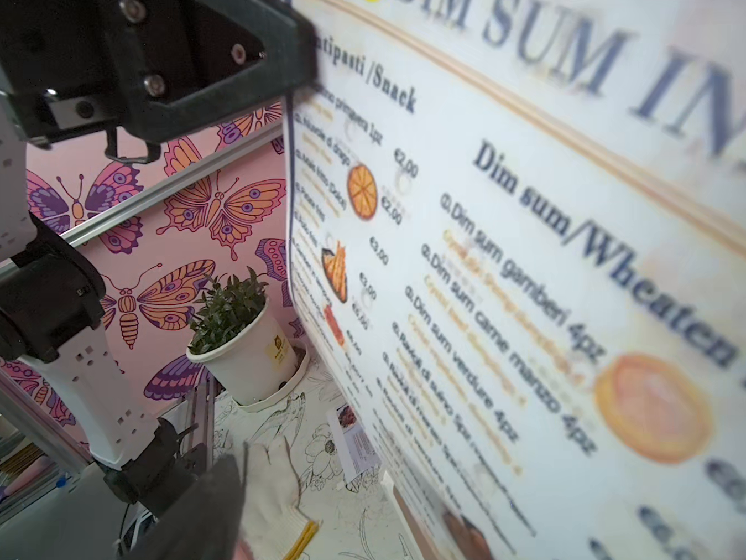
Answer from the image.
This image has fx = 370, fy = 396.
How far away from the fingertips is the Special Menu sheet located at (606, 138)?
0.085 metres
